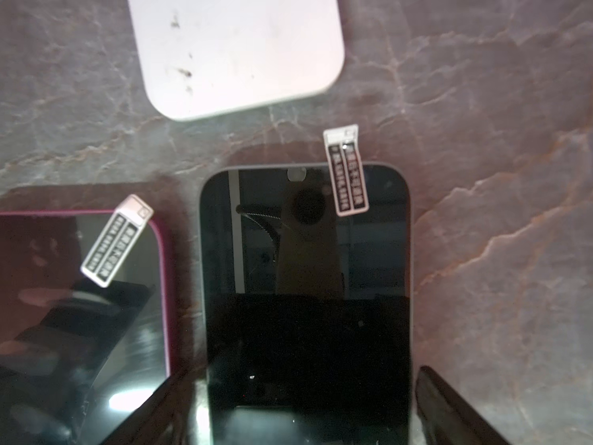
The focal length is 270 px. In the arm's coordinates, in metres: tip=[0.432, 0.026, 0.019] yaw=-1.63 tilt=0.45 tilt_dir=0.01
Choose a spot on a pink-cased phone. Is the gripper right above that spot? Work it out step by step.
Pink-cased phone: at (63, 313)
Spot straight below the gripper: (300, 387)
Gap right in the image ≈ -0.082 m
Gap up in the image ≈ 0.025 m
Image right, in the arm's axes = (cos(yaw), sin(yaw)) = (cos(-1.63), sin(-1.63)) = (-0.059, -0.998)
Image up, in the arm's axes = (-sin(yaw), cos(yaw)) = (0.998, -0.059)
Move = gap right × image right + gap up × image up = -0.082 × (-0.059, -0.998) + 0.025 × (0.998, -0.059) = (0.030, 0.080) m
Target = tip + move = (0.432, 0.026) + (0.030, 0.080) = (0.462, 0.106) m
Length of the move = √(0.030² + 0.080²) = 0.085 m
Lined up (within 0.02 m)? 0.085 ≥ 0.02, so no
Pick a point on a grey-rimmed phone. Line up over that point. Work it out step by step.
Grey-rimmed phone: at (306, 289)
Spot straight below the gripper: (300, 387)
Gap right in the image ≈ 0.001 m
Gap up in the image ≈ 0.033 m
Image right, in the arm's axes = (cos(yaw), sin(yaw)) = (cos(-1.63), sin(-1.63)) = (-0.059, -0.998)
Image up, in the arm's axes = (-sin(yaw), cos(yaw)) = (0.998, -0.059)
Move = gap right × image right + gap up × image up = 0.001 × (-0.059, -0.998) + 0.033 × (0.998, -0.059) = (0.033, -0.003) m
Target = tip + move = (0.432, 0.026) + (0.033, -0.003) = (0.465, 0.023) m
Length of the move = √(0.033² + (-0.003)²) = 0.033 m
Lined up before moving (within 0.02 m)? 0.033 ≥ 0.02, so no
